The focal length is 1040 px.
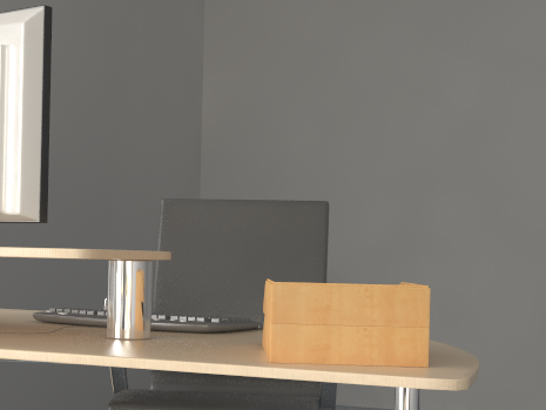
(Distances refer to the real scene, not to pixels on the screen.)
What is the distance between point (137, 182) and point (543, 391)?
2.46 m

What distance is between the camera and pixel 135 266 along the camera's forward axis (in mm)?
1813

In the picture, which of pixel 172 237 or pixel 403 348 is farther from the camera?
pixel 172 237

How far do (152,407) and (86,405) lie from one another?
2.78 m

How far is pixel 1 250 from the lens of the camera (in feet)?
5.18

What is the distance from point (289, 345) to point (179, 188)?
15.3ft

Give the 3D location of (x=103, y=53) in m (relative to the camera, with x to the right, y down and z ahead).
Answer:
(-0.85, -0.76, 5.21)

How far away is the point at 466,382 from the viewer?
137 cm

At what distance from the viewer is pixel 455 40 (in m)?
5.99

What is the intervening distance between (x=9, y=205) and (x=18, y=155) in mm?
86

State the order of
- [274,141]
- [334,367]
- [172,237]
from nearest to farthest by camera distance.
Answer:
[334,367]
[172,237]
[274,141]

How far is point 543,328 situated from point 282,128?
6.14 ft

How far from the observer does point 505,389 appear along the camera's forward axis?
228 inches

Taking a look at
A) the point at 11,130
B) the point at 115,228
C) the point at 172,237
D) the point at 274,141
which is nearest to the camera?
the point at 11,130

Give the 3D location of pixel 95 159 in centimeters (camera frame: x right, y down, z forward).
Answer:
(-88, -23, 513)

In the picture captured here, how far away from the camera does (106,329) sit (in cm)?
203

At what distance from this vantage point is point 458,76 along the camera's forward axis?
5976 mm

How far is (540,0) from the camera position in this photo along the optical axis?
19.2 ft

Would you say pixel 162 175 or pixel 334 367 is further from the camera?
pixel 162 175

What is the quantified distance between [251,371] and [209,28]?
5206mm

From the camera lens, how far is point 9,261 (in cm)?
439

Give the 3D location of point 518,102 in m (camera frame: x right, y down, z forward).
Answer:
(1.33, -0.55, 5.87)

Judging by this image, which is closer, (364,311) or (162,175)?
(364,311)
